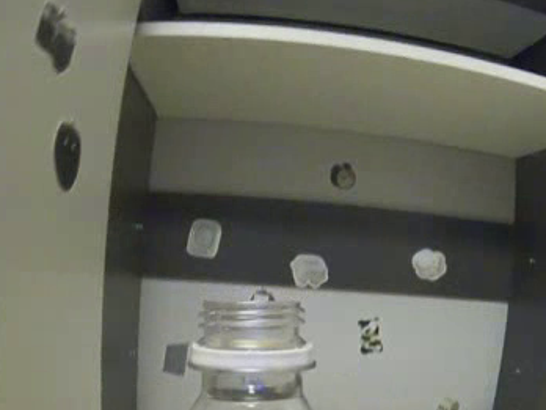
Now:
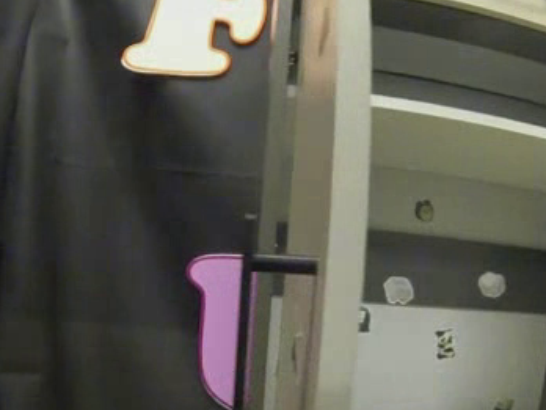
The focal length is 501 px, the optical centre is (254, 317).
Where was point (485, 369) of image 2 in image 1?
[422, 367]
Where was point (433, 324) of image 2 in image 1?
[355, 312]
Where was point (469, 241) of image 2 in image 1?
[401, 211]
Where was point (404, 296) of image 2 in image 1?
[316, 277]
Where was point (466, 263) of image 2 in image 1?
[397, 238]
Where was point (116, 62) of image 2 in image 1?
hidden
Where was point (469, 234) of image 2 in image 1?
[401, 204]
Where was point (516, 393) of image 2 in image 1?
[463, 396]
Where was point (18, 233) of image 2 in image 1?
out of view
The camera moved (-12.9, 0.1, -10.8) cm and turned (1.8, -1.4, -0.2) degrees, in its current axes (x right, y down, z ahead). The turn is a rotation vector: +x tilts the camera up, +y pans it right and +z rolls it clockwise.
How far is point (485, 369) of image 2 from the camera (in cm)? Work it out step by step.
Same point in image 1: (422, 367)
Lens distortion: too large to triangulate
Estimated depth ≈ 72.1 cm
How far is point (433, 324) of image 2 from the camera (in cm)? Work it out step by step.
Same point in image 1: (355, 312)
Lens distortion: too large to triangulate
Estimated depth ≈ 71.4 cm
